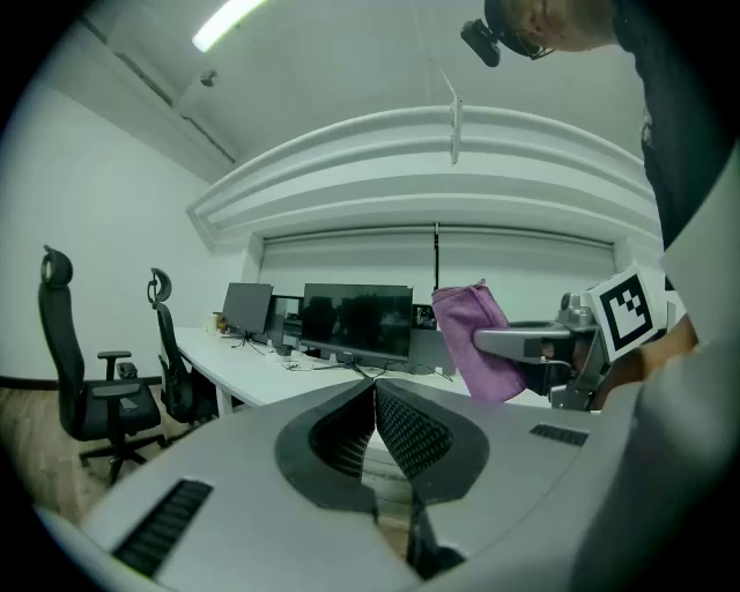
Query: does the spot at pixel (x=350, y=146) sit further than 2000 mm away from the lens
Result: No.
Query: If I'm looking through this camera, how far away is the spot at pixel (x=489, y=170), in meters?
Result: Approx. 0.859 m.
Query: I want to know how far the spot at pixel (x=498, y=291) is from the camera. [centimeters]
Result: Approx. 104.8 cm.
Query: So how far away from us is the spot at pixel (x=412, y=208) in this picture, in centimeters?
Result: Approx. 109.2 cm.
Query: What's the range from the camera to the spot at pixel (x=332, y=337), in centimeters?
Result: Approx. 89.1 cm.
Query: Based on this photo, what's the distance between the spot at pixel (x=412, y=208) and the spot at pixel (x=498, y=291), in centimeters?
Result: Approx. 82.7 cm.
